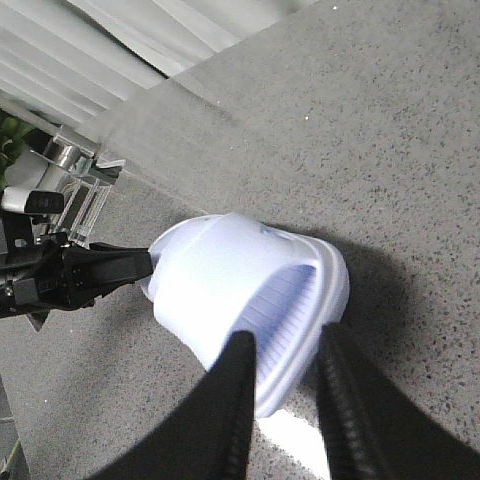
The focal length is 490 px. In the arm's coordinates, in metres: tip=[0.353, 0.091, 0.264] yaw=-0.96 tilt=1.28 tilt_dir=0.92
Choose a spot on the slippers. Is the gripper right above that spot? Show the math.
Slippers: at (235, 280)
Going straight down, the gripper lands: right of the picture
Error right in the picture ≈ -0.096 m
Error up in the picture ≈ 0.115 m
Picture right, in the arm's axes = (cos(yaw), sin(yaw)) = (cos(-0.96), sin(-0.96)) = (0.574, -0.819)
Picture up, in the arm's axes = (-sin(yaw), cos(yaw)) = (0.819, 0.574)
Move = error right · picture right + error up · picture up = -0.096 · (0.574, -0.819) + 0.115 · (0.819, 0.574) = (0.039, 0.145) m
New position = tip + move = (0.353, 0.091) + (0.039, 0.145) = (0.392, 0.236) m
Distance to move = √(0.039² + 0.145²) = 0.150 m
Lined up (within 0.02 m)? 0.150 ≥ 0.02, so no
